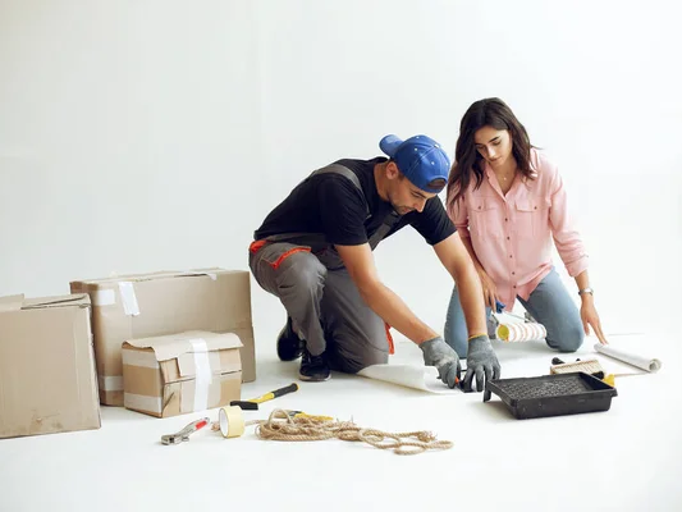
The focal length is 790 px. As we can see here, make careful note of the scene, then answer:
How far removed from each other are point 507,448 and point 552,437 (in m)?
0.17

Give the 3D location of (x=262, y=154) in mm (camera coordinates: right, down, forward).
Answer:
(-421, -548, 4238)

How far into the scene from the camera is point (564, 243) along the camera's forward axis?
3.41 metres

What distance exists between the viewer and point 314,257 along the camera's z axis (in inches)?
118

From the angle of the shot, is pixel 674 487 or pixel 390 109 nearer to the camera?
pixel 674 487

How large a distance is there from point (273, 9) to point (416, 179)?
2.00 meters

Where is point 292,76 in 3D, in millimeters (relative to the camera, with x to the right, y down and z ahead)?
(-262, -970, 4241)

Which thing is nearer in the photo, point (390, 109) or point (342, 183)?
point (342, 183)

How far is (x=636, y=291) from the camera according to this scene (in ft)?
15.0

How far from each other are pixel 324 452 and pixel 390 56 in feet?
9.01

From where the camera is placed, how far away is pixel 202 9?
13.7ft

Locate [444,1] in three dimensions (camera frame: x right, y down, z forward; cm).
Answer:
(59, -144, 444)

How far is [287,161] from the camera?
14.0ft

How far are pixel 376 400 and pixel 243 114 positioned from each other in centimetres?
207

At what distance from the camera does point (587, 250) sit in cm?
457

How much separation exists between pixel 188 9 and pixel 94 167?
97cm

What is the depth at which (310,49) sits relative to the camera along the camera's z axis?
4263 millimetres

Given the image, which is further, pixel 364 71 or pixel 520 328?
pixel 364 71

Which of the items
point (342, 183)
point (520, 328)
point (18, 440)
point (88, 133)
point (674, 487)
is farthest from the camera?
point (88, 133)

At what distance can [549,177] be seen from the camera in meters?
3.37

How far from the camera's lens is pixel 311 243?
10.2 ft

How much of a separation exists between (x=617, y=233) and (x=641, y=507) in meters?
3.12

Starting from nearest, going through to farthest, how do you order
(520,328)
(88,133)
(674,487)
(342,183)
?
(674,487) < (342,183) < (520,328) < (88,133)
